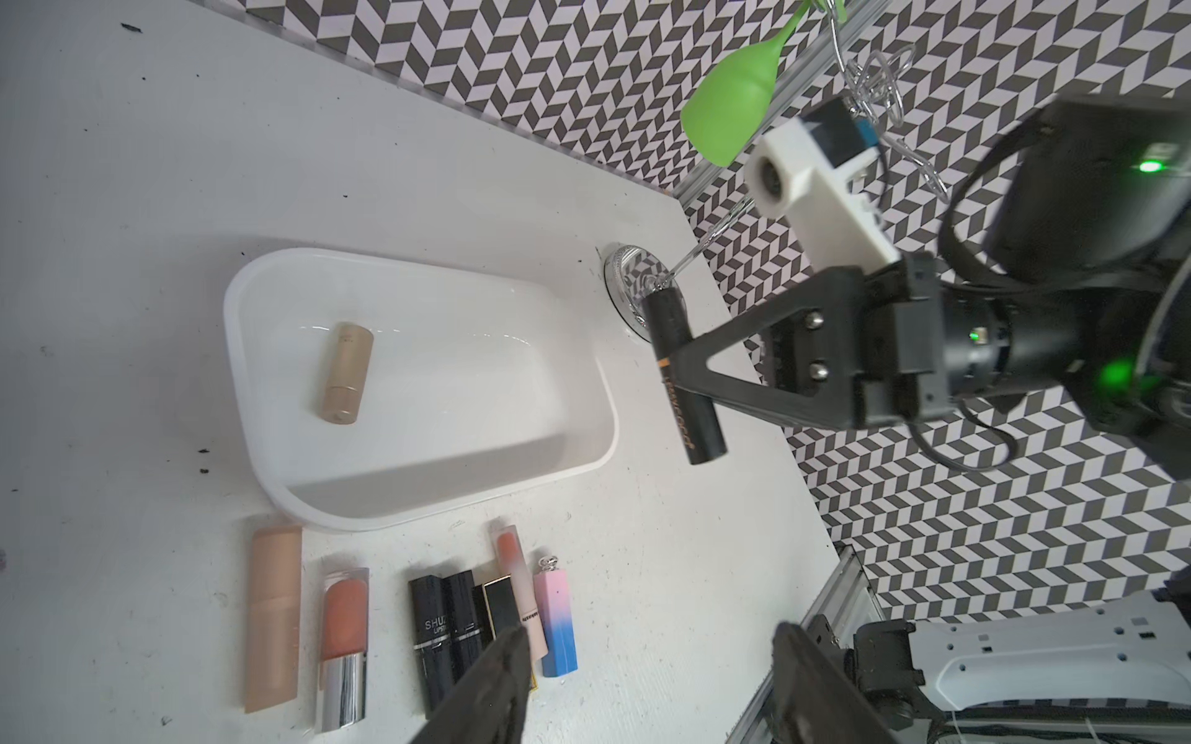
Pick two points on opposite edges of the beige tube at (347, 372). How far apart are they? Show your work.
Physical size ≈ 7.0 cm
Opposite edges: (336, 423), (358, 325)
Size in the image = √((358 − 336)² + (423 − 325)²) = 100 px
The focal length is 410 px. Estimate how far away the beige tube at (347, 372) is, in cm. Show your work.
Depth = focal length × physical size / size in the image = 410 × 7.0 / 100 = 28.7 cm
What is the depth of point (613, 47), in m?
0.55
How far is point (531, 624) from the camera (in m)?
0.31
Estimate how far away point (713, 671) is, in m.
0.44
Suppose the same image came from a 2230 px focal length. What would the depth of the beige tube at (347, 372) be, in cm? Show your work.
Depth = focal length × physical size / size in the image = 2230 × 7.0 / 100 = 156.1 cm
